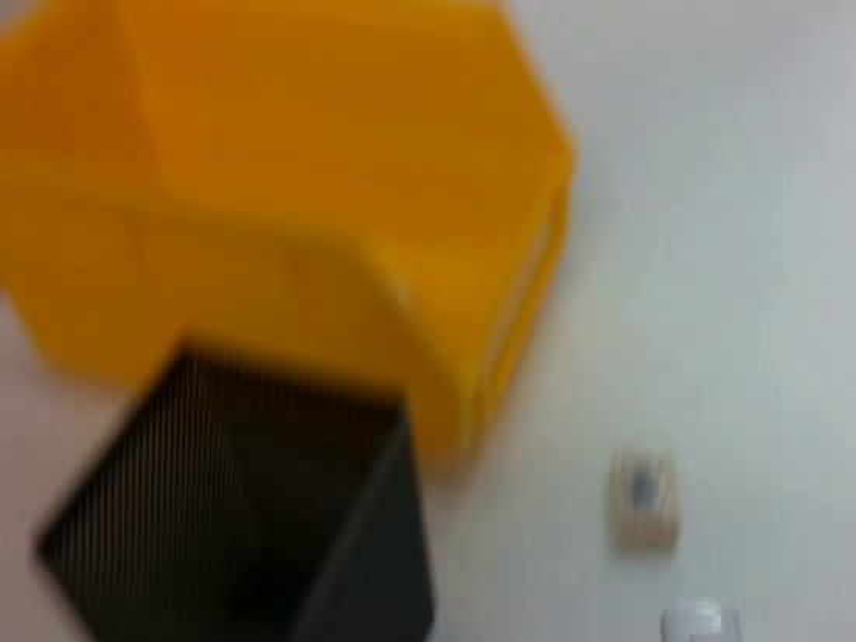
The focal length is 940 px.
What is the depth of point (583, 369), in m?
0.41
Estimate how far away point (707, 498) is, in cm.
36.1
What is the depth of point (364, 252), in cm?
29.5
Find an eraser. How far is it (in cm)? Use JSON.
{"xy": [645, 498], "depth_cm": 34.8}
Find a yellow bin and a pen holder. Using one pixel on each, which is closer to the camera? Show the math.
Yellow bin: at (313, 202), depth ~ 45.9 cm
Pen holder: at (250, 543), depth ~ 32.2 cm
Comparison: 32.2 < 45.9
Closer: pen holder
